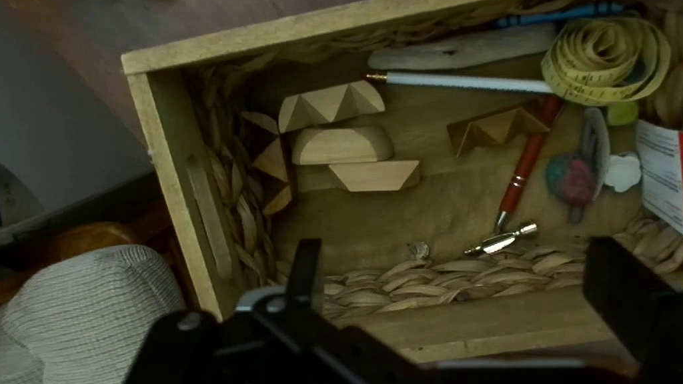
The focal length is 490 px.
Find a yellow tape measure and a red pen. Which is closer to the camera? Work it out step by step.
Yellow tape measure: at (605, 63), depth ≈ 27.9 cm
Red pen: at (551, 103), depth ≈ 32.2 cm
Compare the depths: 27.9 < 32.2
Closer to the camera: yellow tape measure
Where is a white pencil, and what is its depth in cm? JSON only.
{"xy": [395, 77], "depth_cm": 33.4}
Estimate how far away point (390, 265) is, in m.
0.381
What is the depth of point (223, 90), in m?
0.326
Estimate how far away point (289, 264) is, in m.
0.386
